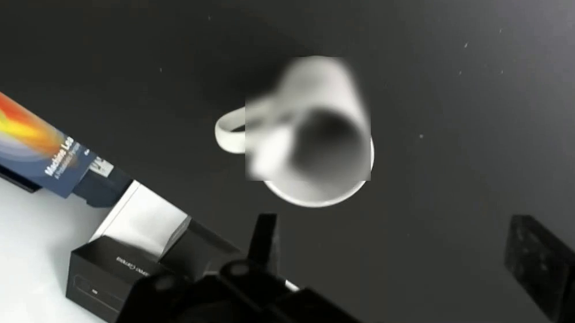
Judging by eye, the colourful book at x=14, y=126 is 72 cm from the camera.
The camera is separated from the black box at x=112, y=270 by 72 cm.
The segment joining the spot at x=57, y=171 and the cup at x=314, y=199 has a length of 61 cm.
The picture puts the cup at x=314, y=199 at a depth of 33 cm.
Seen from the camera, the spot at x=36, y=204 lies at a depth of 83 cm.
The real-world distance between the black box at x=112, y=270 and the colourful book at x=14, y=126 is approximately 28 cm.
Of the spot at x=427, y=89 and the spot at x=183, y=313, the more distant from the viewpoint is the spot at x=427, y=89.
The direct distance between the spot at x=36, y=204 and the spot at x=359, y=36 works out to 72 cm.
